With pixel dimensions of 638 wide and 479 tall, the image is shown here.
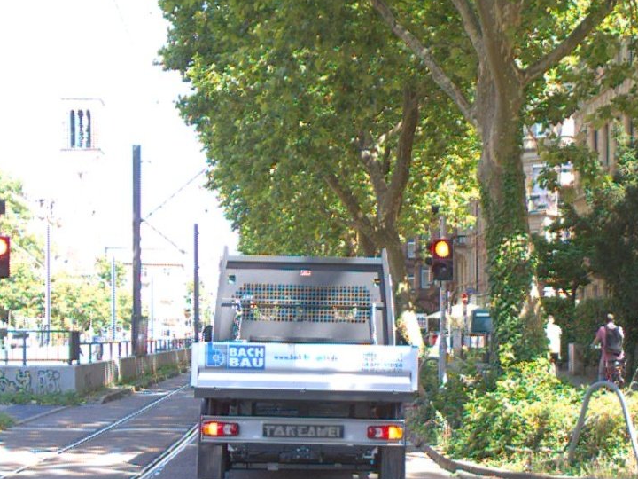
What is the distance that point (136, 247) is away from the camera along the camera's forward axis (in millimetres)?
45199

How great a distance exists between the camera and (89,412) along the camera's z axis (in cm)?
2758

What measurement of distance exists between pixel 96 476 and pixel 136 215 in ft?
99.6

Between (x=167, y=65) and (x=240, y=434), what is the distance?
2587 centimetres

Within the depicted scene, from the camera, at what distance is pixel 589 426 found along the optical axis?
49.5 feet

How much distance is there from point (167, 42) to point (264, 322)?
2587cm

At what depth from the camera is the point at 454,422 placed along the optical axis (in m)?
19.9

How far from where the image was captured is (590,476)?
1438 centimetres

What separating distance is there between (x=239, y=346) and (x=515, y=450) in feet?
13.6

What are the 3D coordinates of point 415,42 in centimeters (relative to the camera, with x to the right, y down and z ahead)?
(183, -356, 2746)

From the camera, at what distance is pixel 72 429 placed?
22.6 m

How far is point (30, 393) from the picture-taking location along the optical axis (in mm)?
30341

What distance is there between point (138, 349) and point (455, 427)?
25015 millimetres

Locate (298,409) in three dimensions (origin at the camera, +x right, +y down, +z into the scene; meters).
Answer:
(-0.23, 1.76, 15.46)

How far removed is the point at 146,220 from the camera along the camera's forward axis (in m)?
45.3

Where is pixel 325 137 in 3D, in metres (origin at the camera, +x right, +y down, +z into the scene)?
(0.15, -2.24, 33.32)

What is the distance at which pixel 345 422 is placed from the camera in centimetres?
1340
